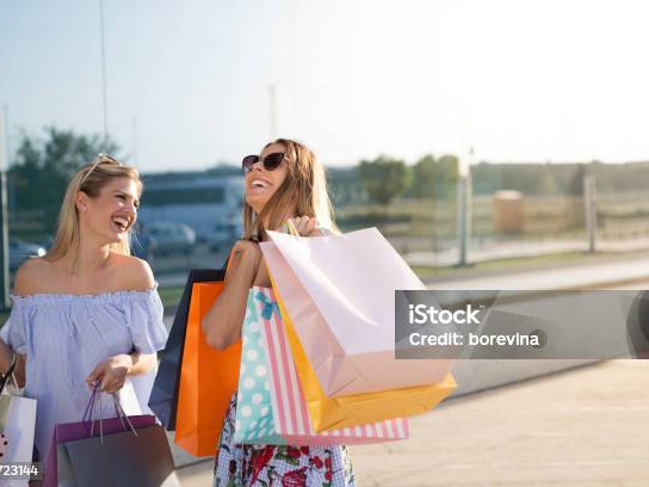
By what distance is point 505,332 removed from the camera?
22.3 feet

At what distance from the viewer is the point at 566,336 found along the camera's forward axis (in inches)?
326

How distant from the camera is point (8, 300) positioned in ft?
25.3

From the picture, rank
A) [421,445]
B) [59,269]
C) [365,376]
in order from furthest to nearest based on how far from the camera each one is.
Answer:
1. [421,445]
2. [59,269]
3. [365,376]

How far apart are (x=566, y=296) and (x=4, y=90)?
202 inches

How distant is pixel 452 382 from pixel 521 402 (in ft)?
15.1

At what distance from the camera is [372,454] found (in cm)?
538

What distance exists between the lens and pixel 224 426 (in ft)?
8.46

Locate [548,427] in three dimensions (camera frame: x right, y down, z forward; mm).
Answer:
(1361, 1121, 5982)

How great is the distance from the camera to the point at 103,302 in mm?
2724

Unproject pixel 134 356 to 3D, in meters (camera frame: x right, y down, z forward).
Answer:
(-0.53, 0.31, 2.72)

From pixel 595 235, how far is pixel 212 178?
600cm

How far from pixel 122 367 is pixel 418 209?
9421 millimetres

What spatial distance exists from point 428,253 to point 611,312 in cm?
336

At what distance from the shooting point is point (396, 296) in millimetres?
2257

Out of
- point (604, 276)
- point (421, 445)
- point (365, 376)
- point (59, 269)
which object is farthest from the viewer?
point (604, 276)

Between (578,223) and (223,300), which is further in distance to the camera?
(578,223)

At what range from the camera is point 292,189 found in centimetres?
254

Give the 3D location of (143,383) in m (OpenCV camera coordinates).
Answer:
(-0.53, 0.41, 2.89)

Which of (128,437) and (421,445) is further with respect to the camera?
(421,445)

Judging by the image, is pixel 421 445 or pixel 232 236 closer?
pixel 421 445

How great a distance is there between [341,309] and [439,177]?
390 inches

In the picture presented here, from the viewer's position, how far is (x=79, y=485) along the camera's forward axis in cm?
232
